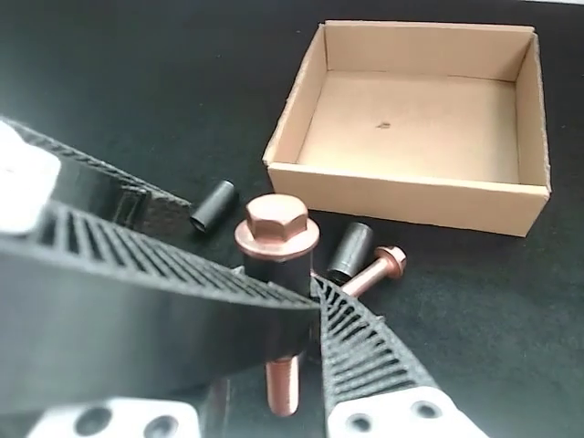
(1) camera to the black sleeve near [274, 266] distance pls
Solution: 112 millimetres.
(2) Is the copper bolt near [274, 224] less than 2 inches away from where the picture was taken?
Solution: Nope.
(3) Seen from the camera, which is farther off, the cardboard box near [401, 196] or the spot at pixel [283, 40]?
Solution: The spot at pixel [283, 40].
